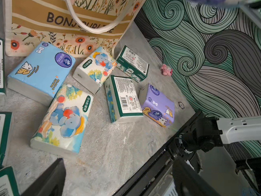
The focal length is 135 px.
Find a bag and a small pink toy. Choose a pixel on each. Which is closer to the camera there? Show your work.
Bag: at (54, 3), depth ≈ 30.1 cm
Small pink toy: at (166, 69), depth ≈ 72.9 cm
Compare the depths: 30.1 < 72.9
Answer: bag
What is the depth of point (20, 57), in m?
0.367
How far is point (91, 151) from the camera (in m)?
0.346
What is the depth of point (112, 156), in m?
0.369
